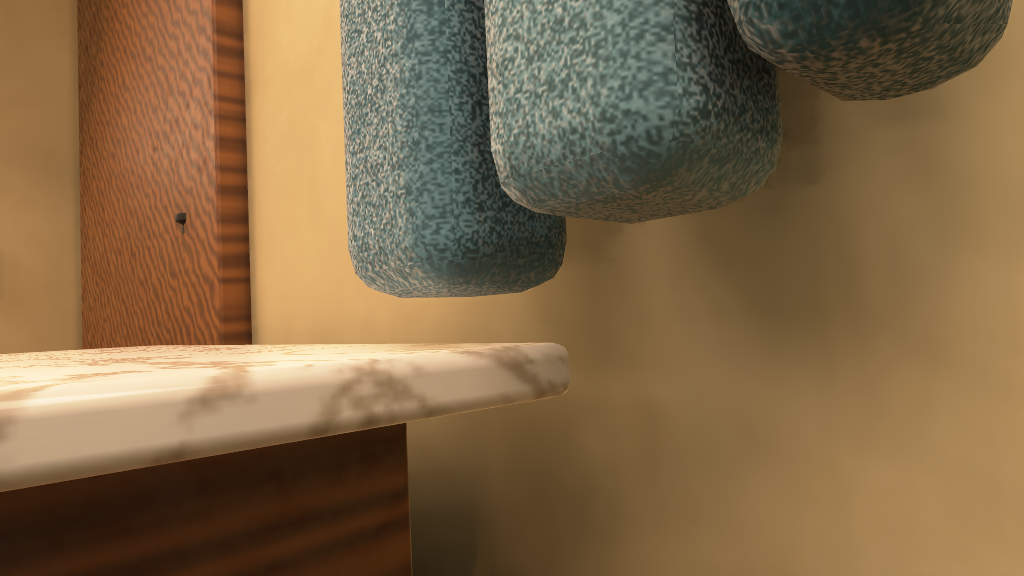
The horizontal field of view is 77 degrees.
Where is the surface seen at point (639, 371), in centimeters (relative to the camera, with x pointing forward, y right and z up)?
(68.6, 13.7, -8.9)

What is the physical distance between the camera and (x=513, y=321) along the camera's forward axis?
2.725 feet

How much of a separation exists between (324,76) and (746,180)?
0.976m

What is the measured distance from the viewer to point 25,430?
0.315m

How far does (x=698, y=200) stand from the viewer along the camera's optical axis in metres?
0.458

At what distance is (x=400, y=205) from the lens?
21.84 inches

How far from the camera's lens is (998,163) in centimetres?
45.8

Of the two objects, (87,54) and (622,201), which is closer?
(622,201)

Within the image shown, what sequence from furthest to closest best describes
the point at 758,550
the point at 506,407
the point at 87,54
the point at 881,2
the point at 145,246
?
the point at 87,54 → the point at 145,246 → the point at 506,407 → the point at 758,550 → the point at 881,2

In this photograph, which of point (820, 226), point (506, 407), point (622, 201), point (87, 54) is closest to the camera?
point (622, 201)

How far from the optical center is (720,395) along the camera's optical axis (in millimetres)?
617

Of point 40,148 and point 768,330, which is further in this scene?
point 40,148

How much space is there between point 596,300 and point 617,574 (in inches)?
11.96

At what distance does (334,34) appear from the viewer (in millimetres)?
1185

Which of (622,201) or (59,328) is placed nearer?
(622,201)

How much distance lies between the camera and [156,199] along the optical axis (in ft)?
5.942

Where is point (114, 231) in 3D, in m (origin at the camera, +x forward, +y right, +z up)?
(2.197, -1.363, 0.194)

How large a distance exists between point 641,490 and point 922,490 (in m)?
0.268

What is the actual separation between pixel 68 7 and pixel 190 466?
3008mm

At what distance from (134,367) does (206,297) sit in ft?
3.567

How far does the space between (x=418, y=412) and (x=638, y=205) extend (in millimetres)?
220

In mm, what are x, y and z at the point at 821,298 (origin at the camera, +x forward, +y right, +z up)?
(548, 265, -9)

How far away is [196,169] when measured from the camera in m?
1.552
